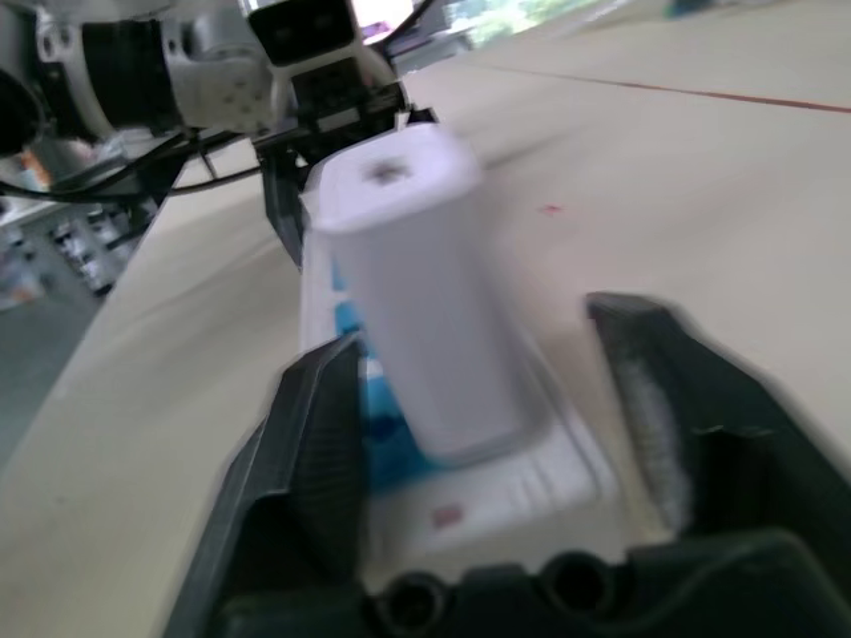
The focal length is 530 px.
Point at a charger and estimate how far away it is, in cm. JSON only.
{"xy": [426, 305], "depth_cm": 8.0}
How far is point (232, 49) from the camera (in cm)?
27.2
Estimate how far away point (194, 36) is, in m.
0.271
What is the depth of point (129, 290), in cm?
35.3
